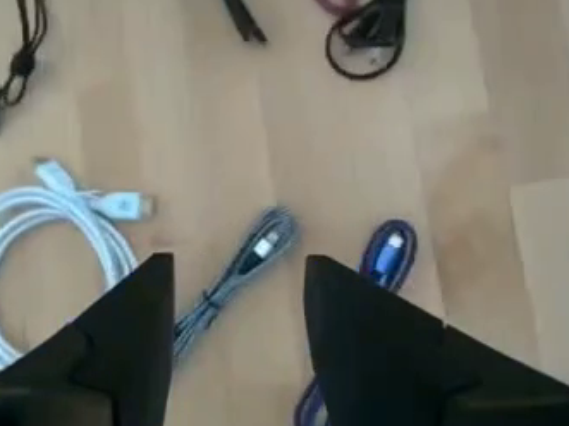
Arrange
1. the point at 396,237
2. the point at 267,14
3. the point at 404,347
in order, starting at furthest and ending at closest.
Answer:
1. the point at 267,14
2. the point at 396,237
3. the point at 404,347

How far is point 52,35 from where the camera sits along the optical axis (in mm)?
413

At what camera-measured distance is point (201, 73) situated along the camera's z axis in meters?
0.393

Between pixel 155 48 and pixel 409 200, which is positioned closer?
pixel 409 200

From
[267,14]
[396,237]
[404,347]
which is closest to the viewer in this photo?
[404,347]

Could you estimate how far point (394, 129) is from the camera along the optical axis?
0.372m

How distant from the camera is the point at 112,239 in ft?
1.282

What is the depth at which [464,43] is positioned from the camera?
14.49 inches

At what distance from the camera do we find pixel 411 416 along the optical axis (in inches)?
2.83

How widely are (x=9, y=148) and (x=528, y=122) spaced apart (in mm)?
367

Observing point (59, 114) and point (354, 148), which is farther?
point (59, 114)

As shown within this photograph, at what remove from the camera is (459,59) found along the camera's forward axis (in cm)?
36.8

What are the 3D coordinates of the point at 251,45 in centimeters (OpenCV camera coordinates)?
(-2.3, -11.8, 38.8)

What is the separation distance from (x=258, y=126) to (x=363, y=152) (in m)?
0.072

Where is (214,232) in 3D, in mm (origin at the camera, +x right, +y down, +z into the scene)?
(-50, 14, 387)

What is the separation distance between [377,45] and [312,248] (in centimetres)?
13.8

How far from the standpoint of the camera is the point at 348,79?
37.7 cm

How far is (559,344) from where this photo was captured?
1.164 ft

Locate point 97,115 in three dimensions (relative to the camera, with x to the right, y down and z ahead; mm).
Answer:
(-142, -73, 404)

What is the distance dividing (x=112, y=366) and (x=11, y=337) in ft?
1.325

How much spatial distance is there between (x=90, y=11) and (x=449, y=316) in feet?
1.096

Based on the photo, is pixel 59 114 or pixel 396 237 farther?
pixel 59 114

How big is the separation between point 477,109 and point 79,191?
27.5 centimetres
